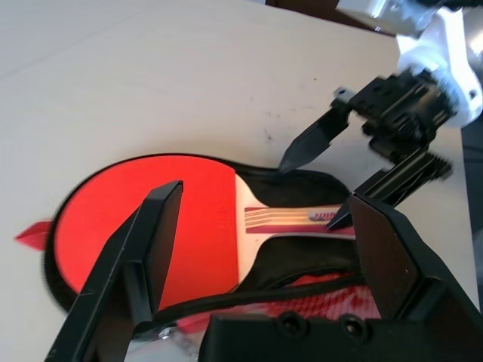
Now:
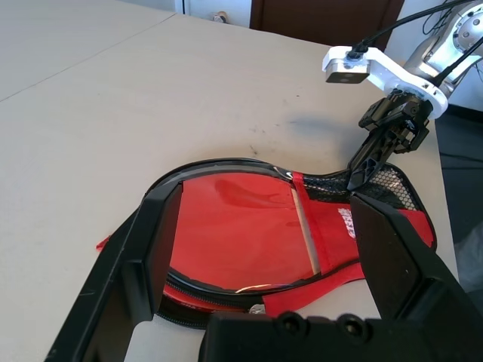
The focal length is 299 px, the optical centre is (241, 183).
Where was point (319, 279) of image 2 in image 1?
moved
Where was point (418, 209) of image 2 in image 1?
hidden
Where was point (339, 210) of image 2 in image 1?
hidden
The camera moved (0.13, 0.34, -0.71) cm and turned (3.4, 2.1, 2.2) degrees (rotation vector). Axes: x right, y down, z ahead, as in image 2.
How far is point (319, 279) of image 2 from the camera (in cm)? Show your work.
Same point in image 1: it moved, so can't triangulate
Depth ≈ 23.9 cm
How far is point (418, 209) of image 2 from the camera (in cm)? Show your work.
Same point in image 1: hidden, so can't triangulate
Depth ≈ 30.4 cm
